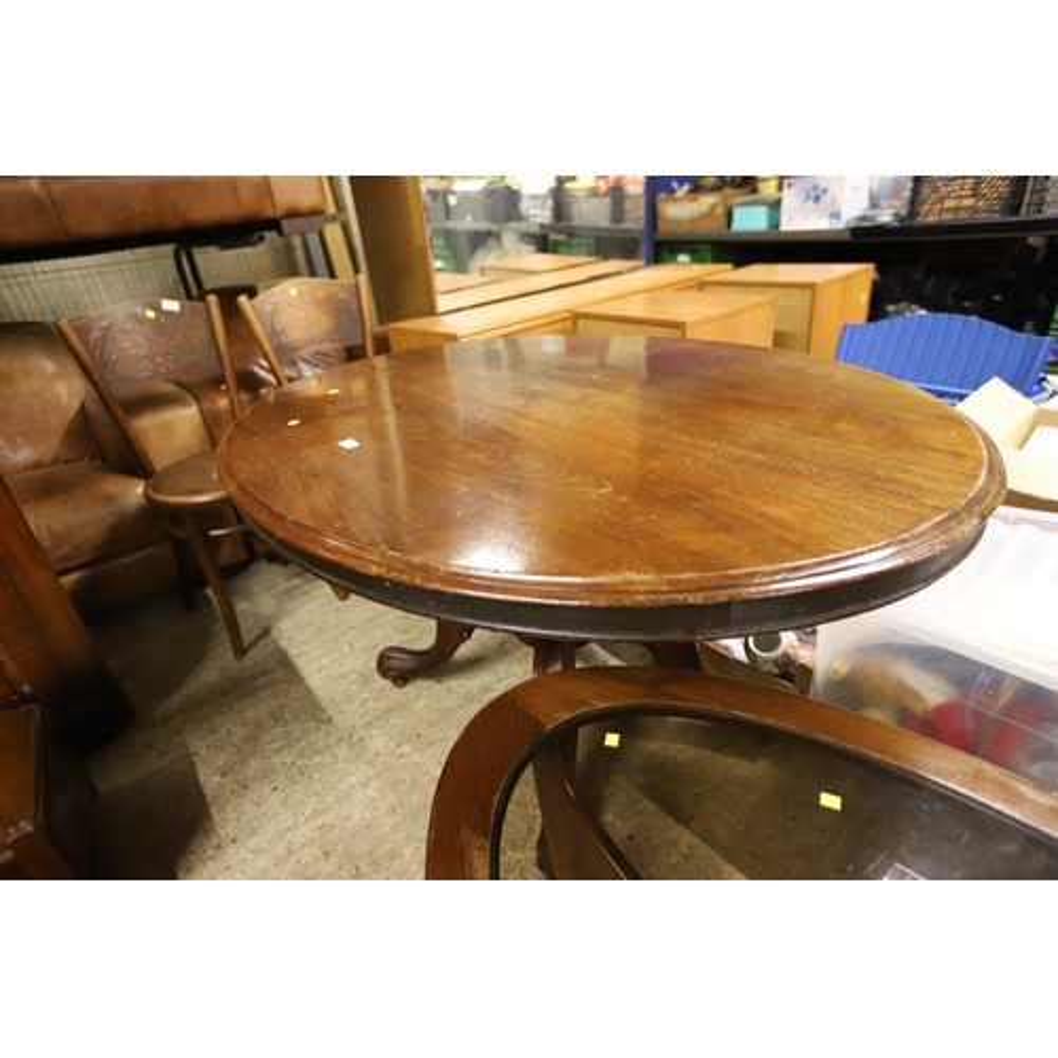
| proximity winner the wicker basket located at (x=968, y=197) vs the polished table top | the polished table top |
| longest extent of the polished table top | 4 feet |
